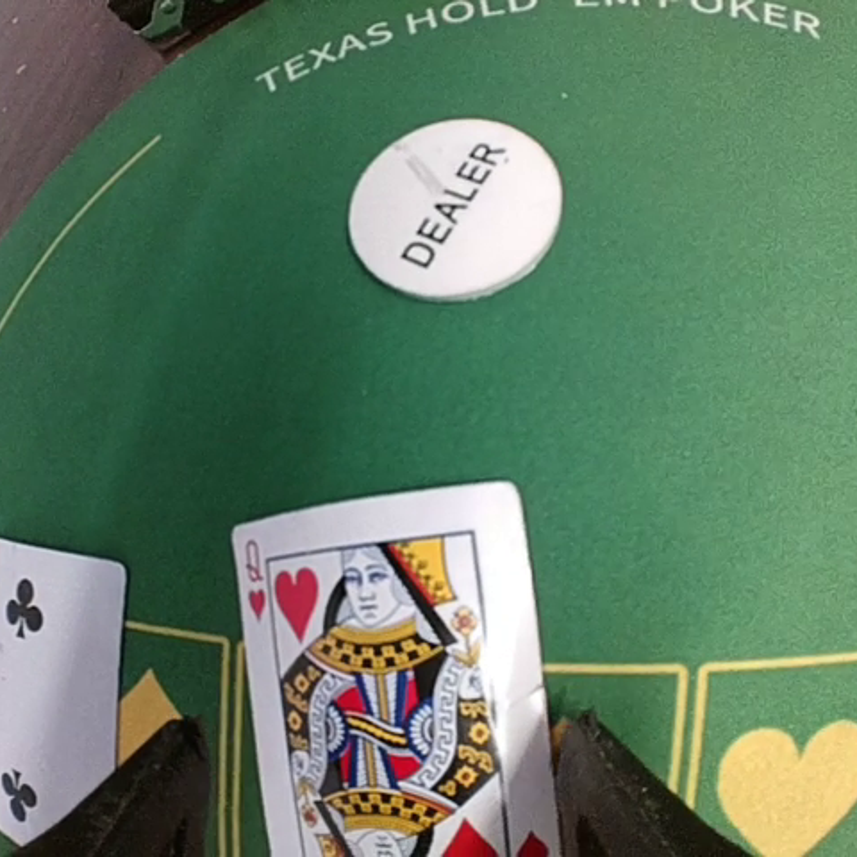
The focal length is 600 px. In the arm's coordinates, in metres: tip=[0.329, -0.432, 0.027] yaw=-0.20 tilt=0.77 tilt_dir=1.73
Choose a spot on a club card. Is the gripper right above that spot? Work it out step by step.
Club card: at (50, 688)
Spot straight below the gripper: (399, 742)
Offset right in the image ≈ -0.092 m
Offset up in the image ≈ 0.001 m
Image right, in the arm's axes = (cos(yaw), sin(yaw)) = (cos(-0.20), sin(-0.20)) = (0.980, -0.199)
Image up, in the arm's axes = (-sin(yaw), cos(yaw)) = (0.199, 0.980)
Move = offset right · image right + offset up · image up = -0.092 · (0.980, -0.199) + 0.001 · (0.199, 0.980) = (-0.090, 0.019) m
Goal = tip + move = (0.329, -0.432) + (-0.090, 0.019) = (0.239, -0.413) m
Distance to move = √((-0.090)² + 0.019²) = 0.092 m
Lined up (within 0.02 m)? 0.092 ≥ 0.02, so no
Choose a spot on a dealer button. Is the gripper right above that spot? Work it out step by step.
Dealer button: at (456, 209)
Spot straight below the gripper: (399, 742)
Offset right in the image ≈ 0.016 m
Offset up in the image ≈ 0.107 m
Image right, in the arm's axes = (cos(yaw), sin(yaw)) = (cos(-0.20), sin(-0.20)) = (0.980, -0.199)
Image up, in the arm's axes = (-sin(yaw), cos(yaw)) = (0.199, 0.980)
Move = offset right · image right + offset up · image up = 0.016 · (0.980, -0.199) + 0.107 · (0.199, 0.980) = (0.037, 0.102) m
Goal = tip + move = (0.329, -0.432) + (0.037, 0.102) = (0.366, -0.330) m
Distance to move = √(0.037² + 0.102²) = 0.109 m
Lined up (within 0.02 m)? 0.109 ≥ 0.02, so no
